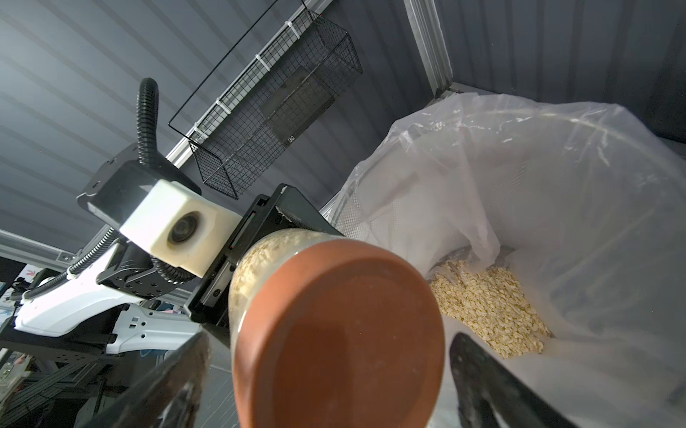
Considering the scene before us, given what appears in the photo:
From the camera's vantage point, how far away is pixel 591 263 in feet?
0.583

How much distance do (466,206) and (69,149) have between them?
2.389 ft

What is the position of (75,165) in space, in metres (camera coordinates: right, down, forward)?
(-0.537, -0.088, 0.501)

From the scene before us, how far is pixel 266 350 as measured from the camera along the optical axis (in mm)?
62

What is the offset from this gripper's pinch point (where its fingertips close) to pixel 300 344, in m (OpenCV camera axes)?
(-0.009, -0.016, -0.029)

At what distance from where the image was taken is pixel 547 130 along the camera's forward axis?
0.193m

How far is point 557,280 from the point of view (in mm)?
209

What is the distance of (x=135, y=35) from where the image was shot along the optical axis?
0.435 m

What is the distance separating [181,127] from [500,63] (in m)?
0.717

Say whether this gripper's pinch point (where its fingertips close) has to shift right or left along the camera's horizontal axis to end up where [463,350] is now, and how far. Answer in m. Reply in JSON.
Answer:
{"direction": "right", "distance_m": 0.046}

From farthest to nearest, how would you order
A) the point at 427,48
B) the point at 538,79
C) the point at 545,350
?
1. the point at 427,48
2. the point at 538,79
3. the point at 545,350

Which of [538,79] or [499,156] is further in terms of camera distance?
[538,79]

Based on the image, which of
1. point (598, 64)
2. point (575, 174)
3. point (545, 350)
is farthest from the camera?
point (598, 64)

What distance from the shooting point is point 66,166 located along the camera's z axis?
1.629ft

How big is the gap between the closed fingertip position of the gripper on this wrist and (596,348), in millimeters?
191

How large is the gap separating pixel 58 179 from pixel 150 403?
69.3 cm

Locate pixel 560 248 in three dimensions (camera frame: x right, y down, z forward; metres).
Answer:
(0.234, 0.036, 0.246)

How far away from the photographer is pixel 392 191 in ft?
1.014

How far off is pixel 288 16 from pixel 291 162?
0.312 meters

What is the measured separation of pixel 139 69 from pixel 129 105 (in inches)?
2.85

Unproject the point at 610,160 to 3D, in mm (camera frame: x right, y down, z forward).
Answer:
(188, -31, 162)

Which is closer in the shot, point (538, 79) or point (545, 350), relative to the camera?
point (545, 350)

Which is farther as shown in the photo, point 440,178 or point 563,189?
point 440,178

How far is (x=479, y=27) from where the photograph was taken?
505mm

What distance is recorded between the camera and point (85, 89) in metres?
0.448

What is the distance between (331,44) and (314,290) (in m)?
0.600

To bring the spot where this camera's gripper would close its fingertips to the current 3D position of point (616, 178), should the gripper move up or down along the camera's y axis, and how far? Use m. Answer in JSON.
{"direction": "up", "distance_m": 0.070}
